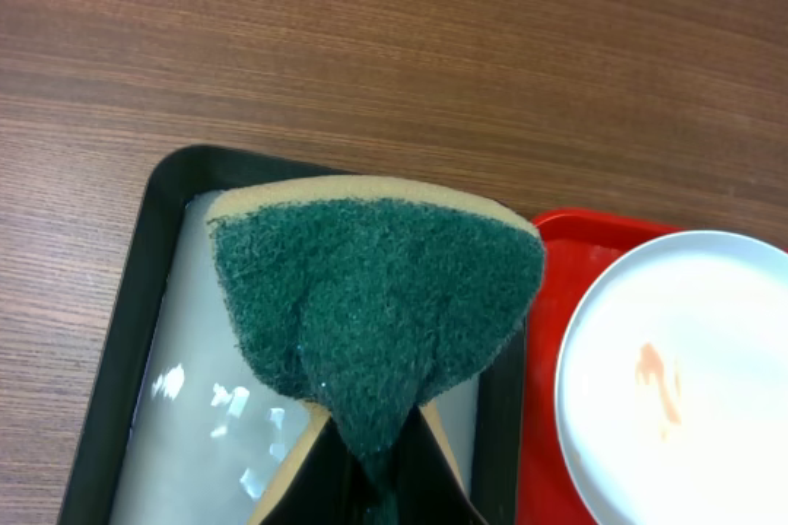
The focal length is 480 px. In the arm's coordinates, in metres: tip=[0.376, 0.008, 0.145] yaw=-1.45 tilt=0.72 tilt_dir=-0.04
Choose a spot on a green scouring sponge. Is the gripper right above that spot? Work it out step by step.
Green scouring sponge: at (371, 292)
Spot straight below the gripper: (373, 431)
Offset right in the picture ≈ -0.004 m
Offset up in the picture ≈ 0.023 m
Picture right, in the arm's axes = (cos(yaw), sin(yaw)) = (cos(-1.45), sin(-1.45)) = (0.121, -0.993)
Picture up, in the arm's axes = (-sin(yaw), cos(yaw)) = (0.993, 0.121)
Move = offset right × picture right + offset up × picture up = -0.004 × (0.121, -0.993) + 0.023 × (0.993, 0.121) = (0.022, 0.007) m
Goal = tip + move = (0.376, 0.008) + (0.022, 0.007) = (0.398, 0.015) m
Length of the move = √(0.022² + 0.007²) = 0.023 m
Lined up (within 0.02 m)? 0.023 ≥ 0.02, so no
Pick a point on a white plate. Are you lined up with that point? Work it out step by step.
White plate: at (707, 381)
Spot straight below the gripper: (373, 431)
Offset right in the picture ≈ 0.216 m
Offset up in the picture ≈ 0.013 m
Picture right, in the arm's axes = (cos(yaw), sin(yaw)) = (cos(-1.45), sin(-1.45)) = (0.121, -0.993)
Picture up, in the arm's axes = (-sin(yaw), cos(yaw)) = (0.993, 0.121)
Move = offset right × picture right + offset up × picture up = 0.216 × (0.121, -0.993) + 0.013 × (0.993, 0.121) = (0.039, -0.213) m
Goal = tip + move = (0.376, 0.008) + (0.039, -0.213) = (0.415, -0.205) m
Length of the move = √(0.039² + (-0.213)²) = 0.217 m
Lined up (within 0.02 m)? 0.217 ≥ 0.02, so no
